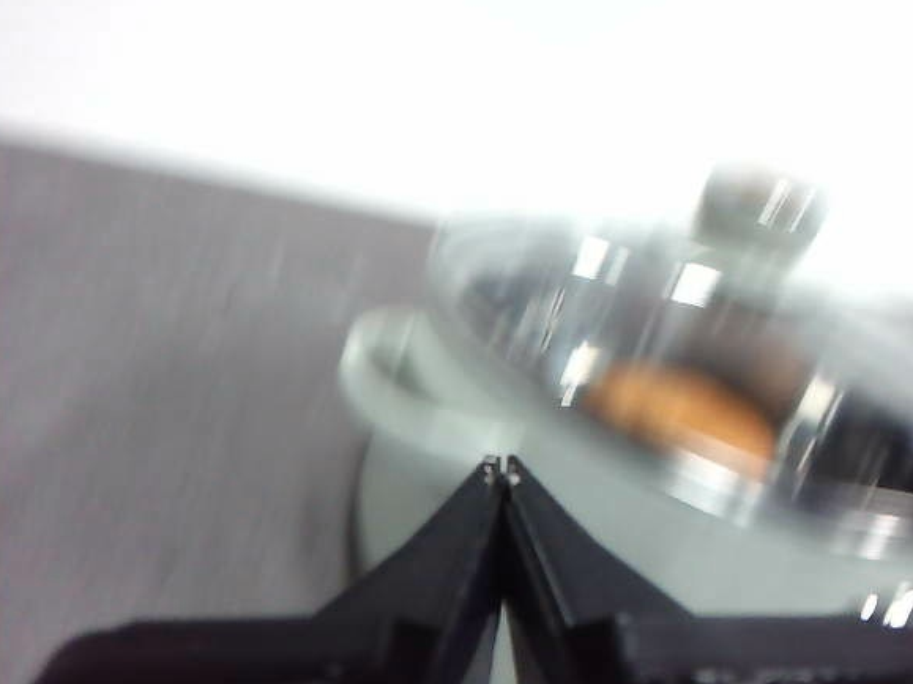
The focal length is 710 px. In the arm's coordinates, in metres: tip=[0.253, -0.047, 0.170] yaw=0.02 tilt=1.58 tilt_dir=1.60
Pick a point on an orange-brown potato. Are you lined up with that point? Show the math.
Orange-brown potato: at (678, 405)
Where the gripper would land if lowered vertically: below the picture
Offset right in the picture ≈ 0.101 m
Offset up in the picture ≈ 0.192 m
Picture right, in the arm's axes = (cos(yaw), sin(yaw)) = (cos(0.02), sin(0.02)) = (1.000, 0.020)
Picture up, in the arm's axes = (-sin(yaw), cos(yaw)) = (-0.020, 1.000)
Move = offset right × picture right + offset up × picture up = 0.101 × (1.000, 0.020) + 0.192 × (-0.020, 1.000) = (0.097, 0.194) m
Goal = tip + move = (0.253, -0.047) + (0.097, 0.194) = (0.350, 0.147) m
Distance to move = √(0.097² + 0.194²) = 0.217 m
Lined up (within 0.02 m)? 0.217 ≥ 0.02, so no
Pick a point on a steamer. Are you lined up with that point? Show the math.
Steamer: at (615, 525)
Where the gripper would land if lowered vertically: below the picture
Offset right in the picture ≈ 0.044 m
Offset up in the picture ≈ 0.056 m
Picture right, in the arm's axes = (cos(yaw), sin(yaw)) = (cos(0.02), sin(0.02)) = (1.000, 0.020)
Picture up, in the arm's axes = (-sin(yaw), cos(yaw)) = (-0.020, 1.000)
Move = offset right × picture right + offset up × picture up = 0.044 × (1.000, 0.020) + 0.056 × (-0.020, 1.000) = (0.043, 0.057) m
Goal = tip + move = (0.253, -0.047) + (0.043, 0.057) = (0.296, 0.010) m
Distance to move = √(0.043² + 0.057²) = 0.071 m
Lined up (within 0.02 m)? 0.071 ≥ 0.02, so no
